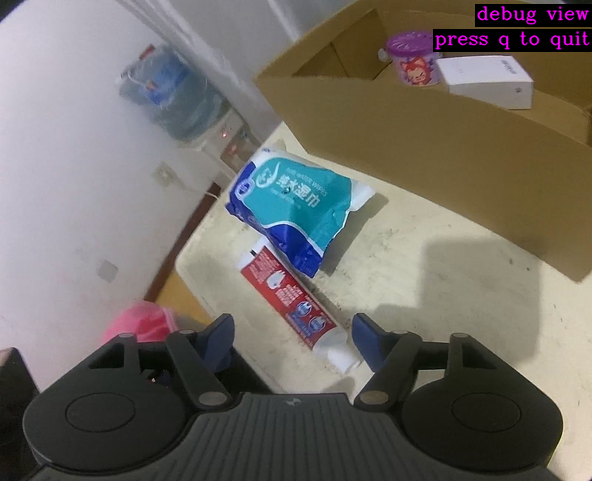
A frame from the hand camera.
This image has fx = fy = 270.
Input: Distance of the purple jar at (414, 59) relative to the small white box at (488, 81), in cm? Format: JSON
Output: {"answer_cm": 8.7}
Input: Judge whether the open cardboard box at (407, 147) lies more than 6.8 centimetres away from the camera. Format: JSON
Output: {"answer": true}
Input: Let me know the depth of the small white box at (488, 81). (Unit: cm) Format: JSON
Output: {"answer_cm": 17.1}
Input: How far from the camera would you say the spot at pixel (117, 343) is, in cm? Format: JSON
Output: {"answer_cm": 7.1}
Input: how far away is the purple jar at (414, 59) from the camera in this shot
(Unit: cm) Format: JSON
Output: {"answer_cm": 22.1}
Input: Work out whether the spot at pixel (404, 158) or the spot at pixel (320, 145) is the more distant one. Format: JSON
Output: {"answer": "spot at pixel (320, 145)"}
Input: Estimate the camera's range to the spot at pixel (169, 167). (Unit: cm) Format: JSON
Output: {"answer_cm": 113.2}
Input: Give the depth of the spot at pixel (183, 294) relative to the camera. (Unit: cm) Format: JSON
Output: {"answer_cm": 122.4}
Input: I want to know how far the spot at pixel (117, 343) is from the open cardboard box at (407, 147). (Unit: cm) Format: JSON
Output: {"answer_cm": 18.9}
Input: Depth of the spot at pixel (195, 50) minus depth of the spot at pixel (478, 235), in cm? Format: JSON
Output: {"answer_cm": 41.4}
